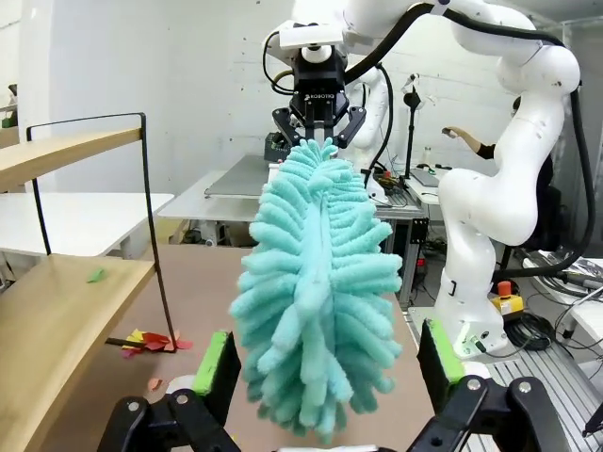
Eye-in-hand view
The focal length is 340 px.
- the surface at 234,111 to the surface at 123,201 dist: 2109 millimeters
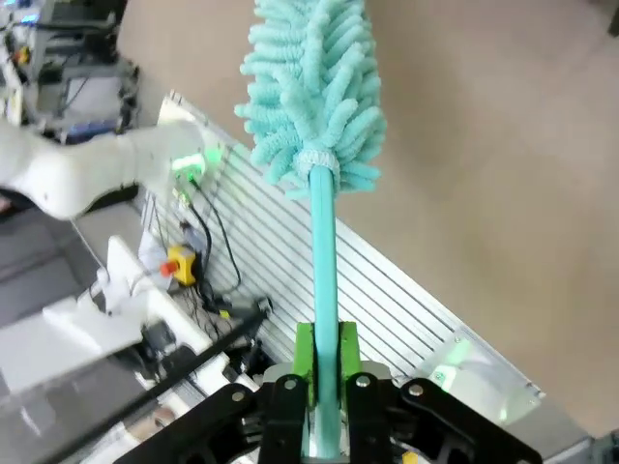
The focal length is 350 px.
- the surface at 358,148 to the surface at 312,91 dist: 31 millimeters
